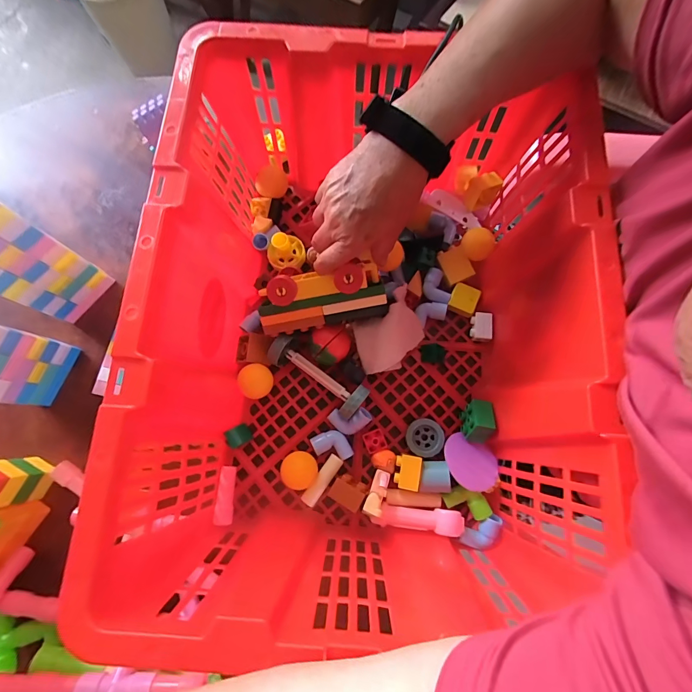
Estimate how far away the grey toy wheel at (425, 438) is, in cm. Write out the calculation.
Edges: (425, 418), (425, 459)
Real size ≈ 4.3 cm
Size in pixels = 459 − 418 = 41 px
Focal length ≈ 360 px
Distance from the camera = focal length × real size / size in pixels = 360 × 4.3 / 41 = 37.8 cm
